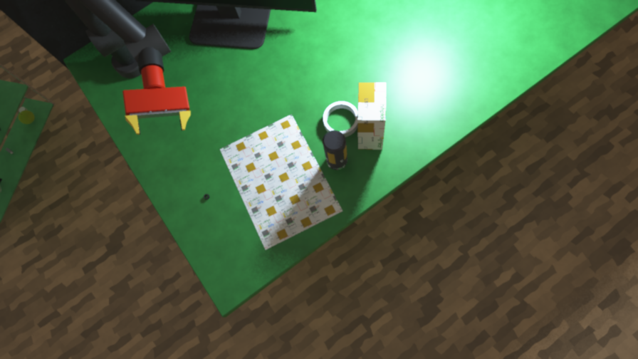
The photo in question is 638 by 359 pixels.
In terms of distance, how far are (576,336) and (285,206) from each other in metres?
1.314

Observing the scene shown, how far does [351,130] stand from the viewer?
3.801 ft

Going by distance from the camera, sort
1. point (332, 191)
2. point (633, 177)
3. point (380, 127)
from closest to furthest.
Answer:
point (380, 127) → point (332, 191) → point (633, 177)

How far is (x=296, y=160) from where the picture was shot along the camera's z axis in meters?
1.172

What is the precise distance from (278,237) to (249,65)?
0.492 meters

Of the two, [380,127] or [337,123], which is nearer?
[380,127]

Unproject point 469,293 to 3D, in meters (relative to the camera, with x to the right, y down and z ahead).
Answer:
(0.594, 0.448, 1.806)

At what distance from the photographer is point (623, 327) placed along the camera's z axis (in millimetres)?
1719

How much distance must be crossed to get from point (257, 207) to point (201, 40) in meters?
0.521

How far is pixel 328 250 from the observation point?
75.14 inches

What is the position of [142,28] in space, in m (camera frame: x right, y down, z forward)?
(-0.419, -0.360, 1.088)

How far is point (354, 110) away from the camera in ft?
3.851

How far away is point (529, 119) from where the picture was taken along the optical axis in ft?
6.579

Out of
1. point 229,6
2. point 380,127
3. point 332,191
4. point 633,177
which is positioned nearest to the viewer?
point 380,127

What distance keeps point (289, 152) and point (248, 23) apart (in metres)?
0.413

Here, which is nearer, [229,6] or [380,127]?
[380,127]

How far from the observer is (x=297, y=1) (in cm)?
118.5

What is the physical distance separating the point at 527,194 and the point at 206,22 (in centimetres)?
142.6

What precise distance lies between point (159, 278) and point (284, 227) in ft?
3.453

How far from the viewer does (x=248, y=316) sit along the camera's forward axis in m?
1.855

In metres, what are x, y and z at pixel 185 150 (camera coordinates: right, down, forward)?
(-0.353, -0.076, 1.209)

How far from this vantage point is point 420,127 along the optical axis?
1169 millimetres

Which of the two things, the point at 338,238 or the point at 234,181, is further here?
the point at 338,238
